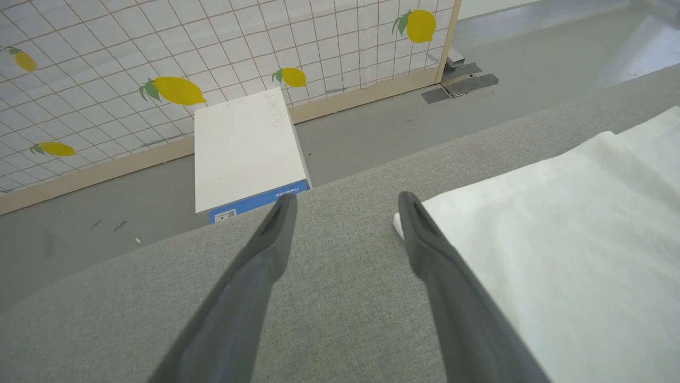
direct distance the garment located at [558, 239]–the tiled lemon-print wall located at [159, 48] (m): 0.678
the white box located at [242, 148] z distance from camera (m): 0.566
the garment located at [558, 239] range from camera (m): 0.183
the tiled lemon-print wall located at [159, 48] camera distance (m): 0.499
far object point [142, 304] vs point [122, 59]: point [122, 59]
